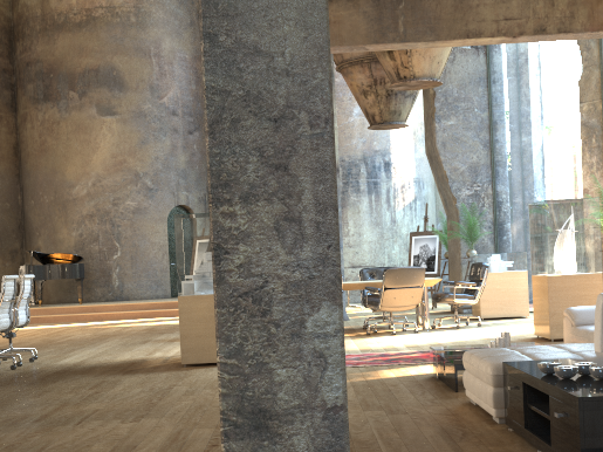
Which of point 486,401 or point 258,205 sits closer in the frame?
point 258,205

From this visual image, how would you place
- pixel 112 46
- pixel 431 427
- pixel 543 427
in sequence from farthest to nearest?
pixel 112 46 → pixel 431 427 → pixel 543 427

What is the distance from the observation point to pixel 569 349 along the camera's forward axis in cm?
634

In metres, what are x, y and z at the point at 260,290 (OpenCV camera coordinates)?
(-0.14, 0.23, 3.56)

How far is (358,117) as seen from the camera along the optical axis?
24.9 meters

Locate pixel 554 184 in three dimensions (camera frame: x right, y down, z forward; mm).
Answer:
(7528, -1213, 31110)

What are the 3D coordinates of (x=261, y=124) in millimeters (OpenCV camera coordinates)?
(-139, -348, 3587)

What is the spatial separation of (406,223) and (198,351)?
609 inches

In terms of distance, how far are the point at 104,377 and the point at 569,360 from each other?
5197 millimetres

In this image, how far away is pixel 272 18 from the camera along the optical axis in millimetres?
3602

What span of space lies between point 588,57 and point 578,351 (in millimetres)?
10380

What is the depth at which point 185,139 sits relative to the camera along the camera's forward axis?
25.6 m

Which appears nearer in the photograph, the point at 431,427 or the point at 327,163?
the point at 327,163

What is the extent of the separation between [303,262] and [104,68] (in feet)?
72.6

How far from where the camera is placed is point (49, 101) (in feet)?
82.4

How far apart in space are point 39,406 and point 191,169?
18287mm

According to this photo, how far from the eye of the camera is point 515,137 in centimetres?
4577

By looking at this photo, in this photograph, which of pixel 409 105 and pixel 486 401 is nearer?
pixel 486 401

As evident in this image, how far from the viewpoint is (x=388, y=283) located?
13.3 meters

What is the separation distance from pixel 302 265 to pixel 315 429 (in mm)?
572

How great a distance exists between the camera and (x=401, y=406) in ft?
22.2

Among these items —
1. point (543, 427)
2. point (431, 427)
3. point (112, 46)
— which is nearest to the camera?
point (543, 427)

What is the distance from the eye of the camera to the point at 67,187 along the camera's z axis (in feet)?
81.7
